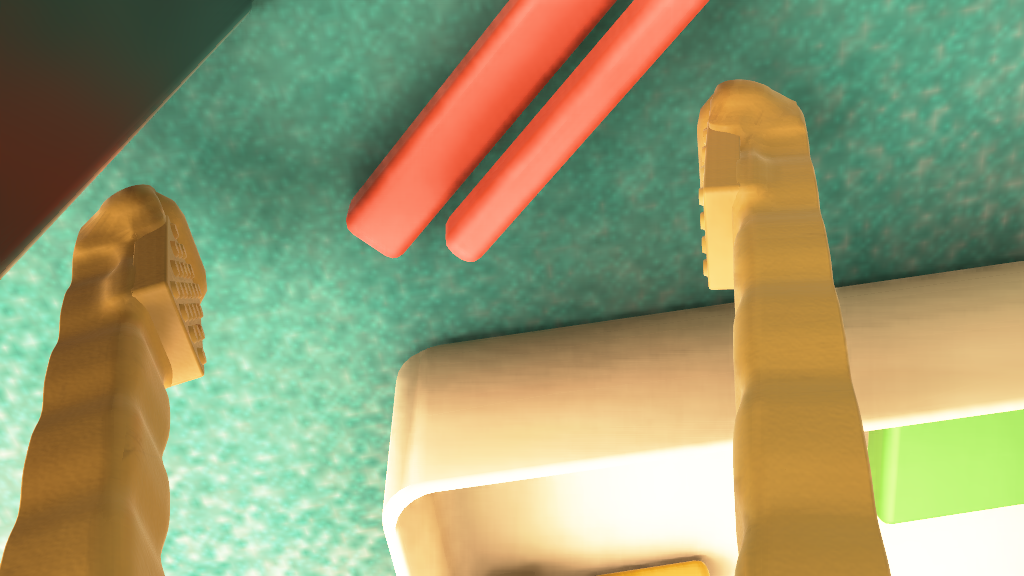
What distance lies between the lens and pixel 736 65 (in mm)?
178

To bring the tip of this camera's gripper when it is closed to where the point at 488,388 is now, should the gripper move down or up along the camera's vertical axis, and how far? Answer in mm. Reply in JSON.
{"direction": "down", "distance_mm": 40}

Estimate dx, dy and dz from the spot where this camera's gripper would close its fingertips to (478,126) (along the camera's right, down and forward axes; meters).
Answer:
(0.007, -0.012, -0.004)

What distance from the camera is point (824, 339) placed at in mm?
97

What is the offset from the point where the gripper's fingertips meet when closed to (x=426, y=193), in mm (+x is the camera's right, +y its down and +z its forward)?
(-4, 0, 2)

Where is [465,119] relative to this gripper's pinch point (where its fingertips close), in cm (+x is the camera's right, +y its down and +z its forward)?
(0.4, -1.3, -0.5)

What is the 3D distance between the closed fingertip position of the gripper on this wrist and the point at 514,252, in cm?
2.9

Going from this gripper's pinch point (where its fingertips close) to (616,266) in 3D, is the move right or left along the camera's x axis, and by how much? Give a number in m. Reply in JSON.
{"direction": "right", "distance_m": 0.036}

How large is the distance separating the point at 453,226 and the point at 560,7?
0.143 feet

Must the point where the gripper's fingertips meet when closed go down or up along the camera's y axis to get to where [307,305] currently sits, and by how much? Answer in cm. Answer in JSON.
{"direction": "down", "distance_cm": 2.3}

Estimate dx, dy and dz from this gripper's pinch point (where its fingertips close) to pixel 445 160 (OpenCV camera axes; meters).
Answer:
(0.000, -0.006, -0.001)

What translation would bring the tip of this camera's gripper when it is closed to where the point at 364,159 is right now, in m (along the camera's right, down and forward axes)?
(-0.018, -0.008, 0.011)

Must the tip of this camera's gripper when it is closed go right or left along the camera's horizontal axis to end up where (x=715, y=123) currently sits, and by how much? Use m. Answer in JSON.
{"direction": "right", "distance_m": 0.048}

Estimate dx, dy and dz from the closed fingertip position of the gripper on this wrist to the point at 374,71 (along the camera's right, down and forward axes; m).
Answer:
(-0.014, -0.024, 0.002)

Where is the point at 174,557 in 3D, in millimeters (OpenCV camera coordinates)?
(-89, 71, 234)

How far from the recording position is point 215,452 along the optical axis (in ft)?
0.716

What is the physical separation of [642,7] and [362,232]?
7.0 centimetres

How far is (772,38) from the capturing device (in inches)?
6.91

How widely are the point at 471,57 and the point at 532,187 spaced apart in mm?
28

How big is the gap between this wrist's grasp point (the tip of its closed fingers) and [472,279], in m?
0.032
